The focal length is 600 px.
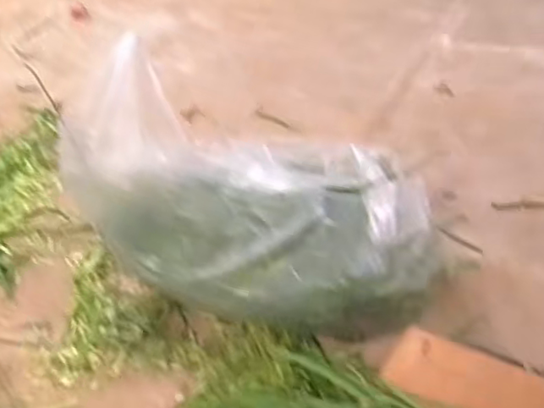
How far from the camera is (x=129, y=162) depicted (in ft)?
3.232

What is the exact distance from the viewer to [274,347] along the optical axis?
3.512ft

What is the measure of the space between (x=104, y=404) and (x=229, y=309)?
10.93 inches

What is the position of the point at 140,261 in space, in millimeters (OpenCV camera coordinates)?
(-231, 102, 1050)

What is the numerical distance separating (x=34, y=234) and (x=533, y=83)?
4.501 feet

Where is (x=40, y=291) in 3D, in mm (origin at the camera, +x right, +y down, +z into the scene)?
(-495, 187, 1260)

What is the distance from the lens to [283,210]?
1.003 metres

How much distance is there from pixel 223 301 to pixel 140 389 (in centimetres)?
22.2

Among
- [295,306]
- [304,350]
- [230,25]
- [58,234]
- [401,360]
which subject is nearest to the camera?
[401,360]

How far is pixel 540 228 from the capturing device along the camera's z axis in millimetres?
1278

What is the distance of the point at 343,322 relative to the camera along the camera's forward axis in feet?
3.348

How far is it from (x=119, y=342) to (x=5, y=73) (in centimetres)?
132.1

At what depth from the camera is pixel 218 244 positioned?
1.011 m

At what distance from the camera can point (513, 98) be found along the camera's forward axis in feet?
5.473

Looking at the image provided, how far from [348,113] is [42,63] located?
3.951 ft

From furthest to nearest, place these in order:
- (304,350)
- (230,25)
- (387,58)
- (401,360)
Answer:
(230,25) → (387,58) → (304,350) → (401,360)

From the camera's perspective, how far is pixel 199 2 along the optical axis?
2.455 metres

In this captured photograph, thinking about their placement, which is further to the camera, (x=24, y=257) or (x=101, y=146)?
(x=24, y=257)

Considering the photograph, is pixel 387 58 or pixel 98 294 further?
pixel 387 58

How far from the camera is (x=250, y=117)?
1801mm

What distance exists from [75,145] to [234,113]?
0.833 m

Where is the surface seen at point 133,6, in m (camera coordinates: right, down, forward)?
(-0.613, -0.873, 2.626)

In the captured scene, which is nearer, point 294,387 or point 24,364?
point 294,387
